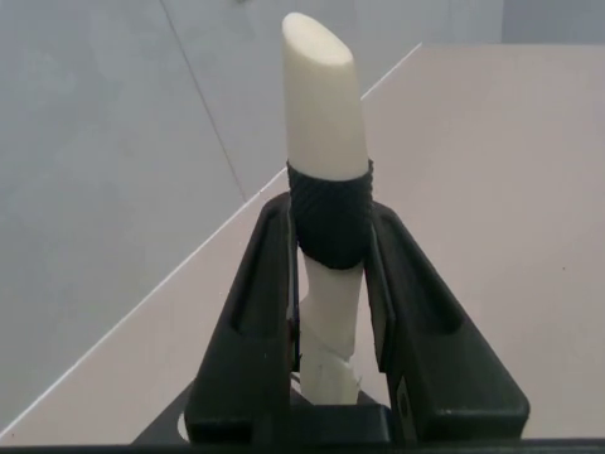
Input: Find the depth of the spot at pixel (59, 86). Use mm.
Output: 414 mm
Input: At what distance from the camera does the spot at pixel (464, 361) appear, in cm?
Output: 6.9 cm
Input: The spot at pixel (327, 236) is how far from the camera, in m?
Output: 0.099 m
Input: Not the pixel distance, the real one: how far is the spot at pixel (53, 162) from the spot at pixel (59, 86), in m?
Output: 0.078 m
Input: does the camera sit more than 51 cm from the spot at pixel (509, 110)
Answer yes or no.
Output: yes
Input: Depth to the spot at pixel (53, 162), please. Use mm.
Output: 428 mm
